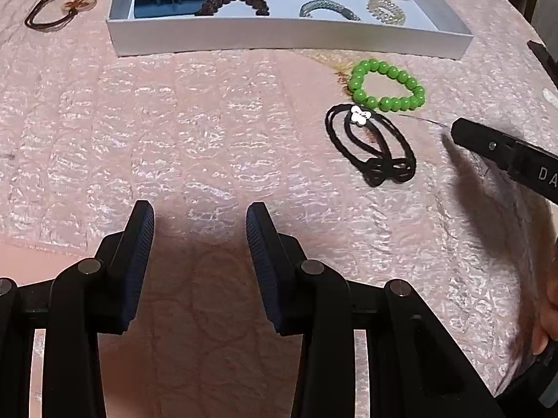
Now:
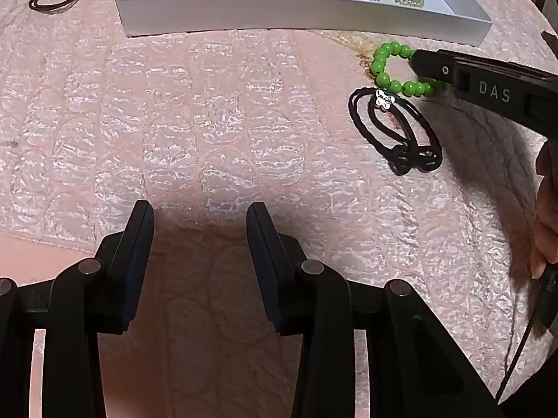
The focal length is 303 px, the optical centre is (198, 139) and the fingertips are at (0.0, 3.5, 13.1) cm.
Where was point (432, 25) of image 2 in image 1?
[412, 41]
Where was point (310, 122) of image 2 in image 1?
[287, 138]
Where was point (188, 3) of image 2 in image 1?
[175, 25]
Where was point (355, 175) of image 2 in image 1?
[329, 187]
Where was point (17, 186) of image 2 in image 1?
[15, 196]
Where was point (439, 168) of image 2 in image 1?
[413, 179]
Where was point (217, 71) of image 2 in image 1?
[201, 90]
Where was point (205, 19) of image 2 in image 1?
[191, 41]
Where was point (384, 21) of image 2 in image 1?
[364, 39]
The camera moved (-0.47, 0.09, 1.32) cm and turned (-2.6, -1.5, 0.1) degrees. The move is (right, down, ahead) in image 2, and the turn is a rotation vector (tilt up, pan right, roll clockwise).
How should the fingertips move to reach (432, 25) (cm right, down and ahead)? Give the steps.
In image 1: (412, 41)
Lens distortion: too large to triangulate
Depth by eye ≈ 17.9 cm
Right of the camera ≈ 19.2 cm
Down from the camera ≈ -9.3 cm
Offset = (right, down, depth) − fingertips = (19.2, -9.3, 17.9) − (0.0, 3.5, 13.1) = (19.2, -12.8, 4.8) cm
Would the fingertips close on that exact spot? no
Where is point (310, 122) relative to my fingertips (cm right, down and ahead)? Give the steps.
In image 1: (287, 138)
Lens distortion: too large to triangulate
Depth by eye ≈ 15.7 cm
Right of the camera ≈ 6.2 cm
Down from the camera ≈ -0.9 cm
Offset = (right, down, depth) − fingertips = (6.2, -0.9, 15.7) − (0.0, 3.5, 13.1) = (6.2, -4.4, 2.6) cm
Would the fingertips close on that exact spot? no
